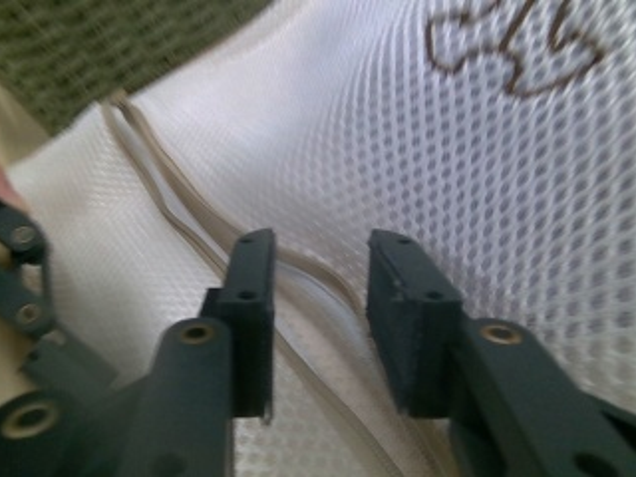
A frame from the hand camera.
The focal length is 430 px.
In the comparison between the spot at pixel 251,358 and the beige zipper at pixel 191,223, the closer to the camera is the spot at pixel 251,358.
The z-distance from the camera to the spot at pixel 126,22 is 24.4 cm.
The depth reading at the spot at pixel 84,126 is 21.8 cm.
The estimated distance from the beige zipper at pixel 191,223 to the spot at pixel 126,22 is 15.1 cm.
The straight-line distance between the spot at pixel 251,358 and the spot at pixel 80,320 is 11.7 cm.
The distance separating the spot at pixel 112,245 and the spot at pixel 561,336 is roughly 16.3 cm.
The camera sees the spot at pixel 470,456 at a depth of 6.7 cm.
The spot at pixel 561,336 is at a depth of 8.8 cm.
